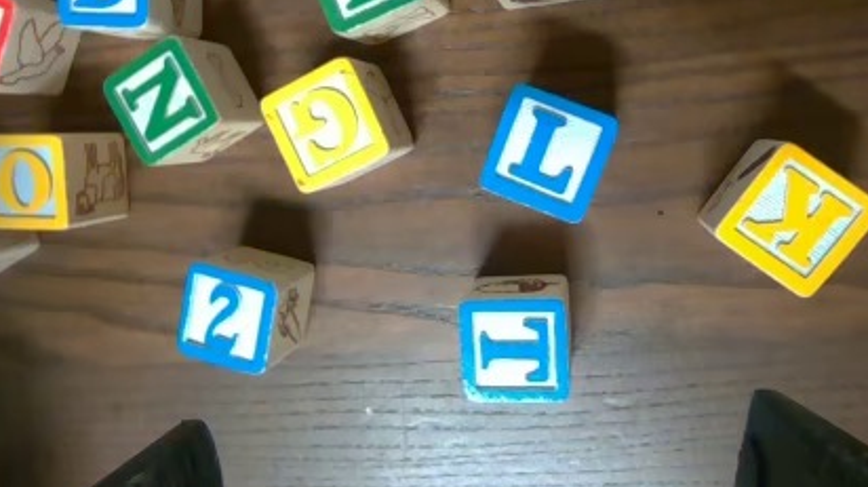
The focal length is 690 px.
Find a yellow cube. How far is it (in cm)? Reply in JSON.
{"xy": [333, 117], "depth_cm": 19.2}
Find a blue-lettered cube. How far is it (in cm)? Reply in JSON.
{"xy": [555, 135], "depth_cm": 18.2}
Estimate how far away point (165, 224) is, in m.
0.24
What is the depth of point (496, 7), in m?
0.21
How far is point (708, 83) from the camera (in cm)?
20.2
